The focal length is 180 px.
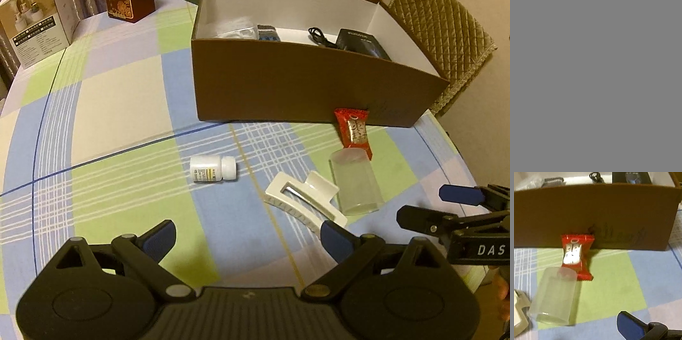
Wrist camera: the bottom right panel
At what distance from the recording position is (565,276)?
0.239 m

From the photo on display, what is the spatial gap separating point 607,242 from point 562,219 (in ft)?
0.255

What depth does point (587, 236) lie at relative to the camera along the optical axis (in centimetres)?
26.7

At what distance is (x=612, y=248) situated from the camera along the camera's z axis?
11.43 inches

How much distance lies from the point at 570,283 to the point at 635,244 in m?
0.116

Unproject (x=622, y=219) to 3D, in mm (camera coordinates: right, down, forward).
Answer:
(34, -48, 239)

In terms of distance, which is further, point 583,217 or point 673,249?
point 673,249

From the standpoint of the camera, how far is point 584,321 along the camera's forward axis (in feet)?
0.726

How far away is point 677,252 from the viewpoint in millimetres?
279

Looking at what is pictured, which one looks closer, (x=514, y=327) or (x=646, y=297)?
(x=514, y=327)

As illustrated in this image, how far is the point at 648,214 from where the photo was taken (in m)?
0.227

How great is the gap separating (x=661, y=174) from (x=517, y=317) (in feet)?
1.003

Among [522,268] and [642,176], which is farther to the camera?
[642,176]

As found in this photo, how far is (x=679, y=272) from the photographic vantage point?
0.256 metres

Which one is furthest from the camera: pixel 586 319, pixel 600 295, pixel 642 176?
pixel 642 176

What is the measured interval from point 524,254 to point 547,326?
0.469ft

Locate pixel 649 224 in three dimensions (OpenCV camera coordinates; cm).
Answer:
(7.1, -4.3, 24.1)

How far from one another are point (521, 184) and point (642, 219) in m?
0.315

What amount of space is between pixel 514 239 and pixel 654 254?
23.5cm

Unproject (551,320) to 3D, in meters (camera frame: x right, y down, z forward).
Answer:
(-0.058, 0.082, 0.217)

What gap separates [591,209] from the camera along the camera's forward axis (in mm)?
231

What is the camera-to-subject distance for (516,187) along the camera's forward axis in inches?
15.61

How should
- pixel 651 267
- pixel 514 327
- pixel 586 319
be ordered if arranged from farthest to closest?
pixel 651 267 > pixel 586 319 > pixel 514 327
